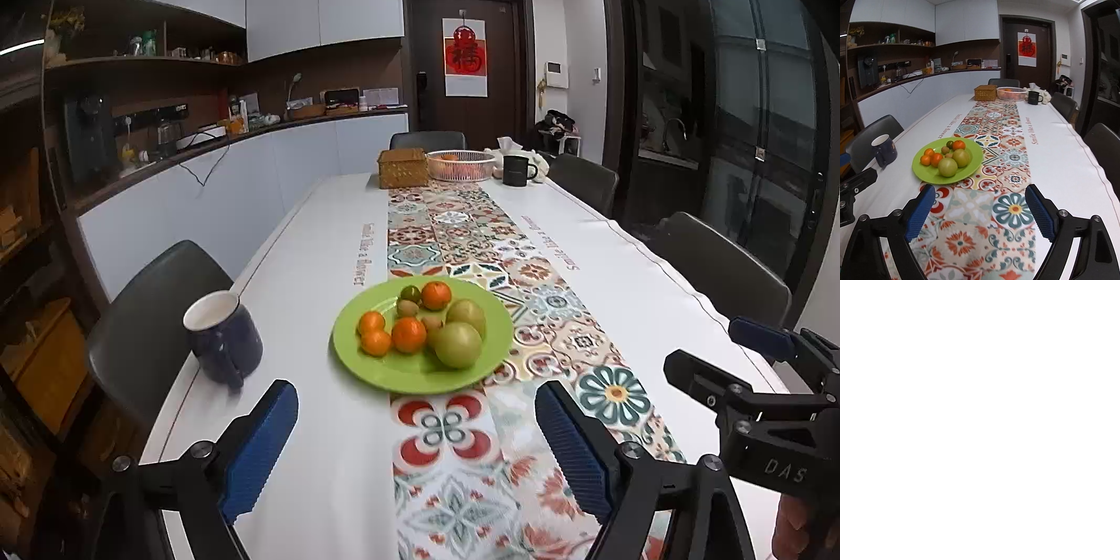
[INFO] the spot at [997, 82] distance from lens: 55in
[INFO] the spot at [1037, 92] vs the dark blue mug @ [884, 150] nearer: The dark blue mug @ [884, 150]
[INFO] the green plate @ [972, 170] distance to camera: 13in
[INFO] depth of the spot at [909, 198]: 11in
